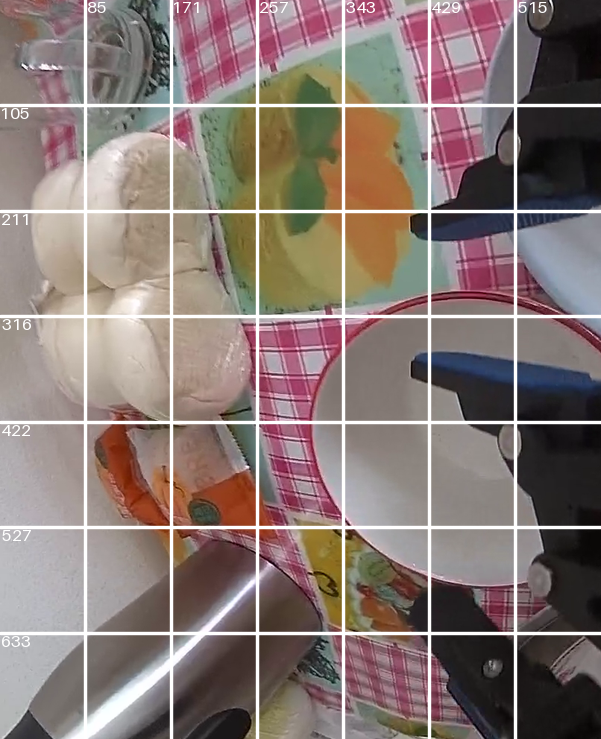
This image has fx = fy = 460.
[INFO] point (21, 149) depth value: 32.4 centimetres.
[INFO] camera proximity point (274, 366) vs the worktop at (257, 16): The worktop at (257, 16).
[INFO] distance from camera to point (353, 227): 18.8 centimetres.
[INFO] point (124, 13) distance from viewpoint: 19.8 centimetres.
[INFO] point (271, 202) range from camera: 20.4 centimetres.
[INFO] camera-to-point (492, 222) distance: 8.8 centimetres.
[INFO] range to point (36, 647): 31.7 centimetres.
